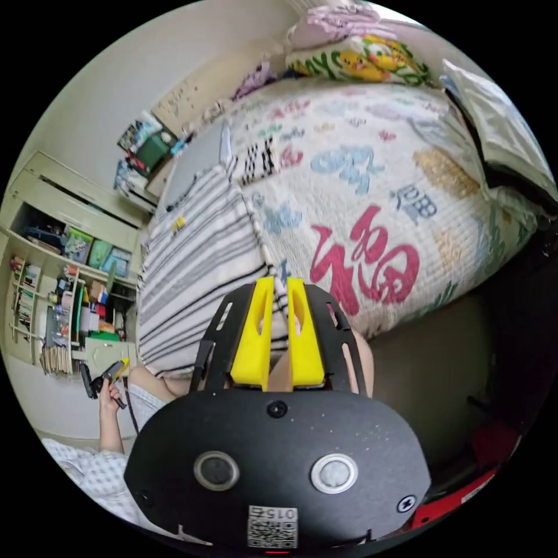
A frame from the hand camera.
Find out if pixel [321, 363] is farther than 0.03m from the camera
Reply YES or NO.
Answer: YES
Using depth, how far is pixel [252, 368] from pixel [267, 136]? Answer in a sentence.
Answer: Measured point to point, pixel [252, 368] and pixel [267, 136] are 0.670m apart.
Is the camera more than 0.13m away from pixel [252, 368]? Reply YES or NO.
Answer: NO
